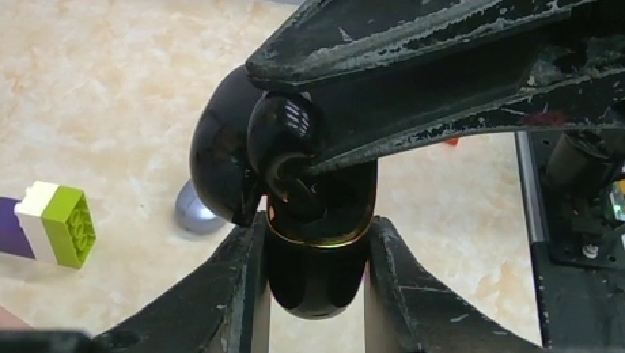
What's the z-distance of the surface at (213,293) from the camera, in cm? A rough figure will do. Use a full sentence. The surface at (213,293) is at a depth of 9 cm.
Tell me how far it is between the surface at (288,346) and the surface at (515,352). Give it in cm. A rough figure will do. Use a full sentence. Taking depth into account, the surface at (288,346) and the surface at (515,352) are 40 cm apart.
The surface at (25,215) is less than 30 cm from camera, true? no
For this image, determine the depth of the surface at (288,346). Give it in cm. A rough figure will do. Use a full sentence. The distance between the lens and the surface at (288,346) is 45 cm.
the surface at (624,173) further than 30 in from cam no
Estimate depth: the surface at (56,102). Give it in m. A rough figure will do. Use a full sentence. Relative to the camera, the surface at (56,102) sits at a depth of 0.60 m.
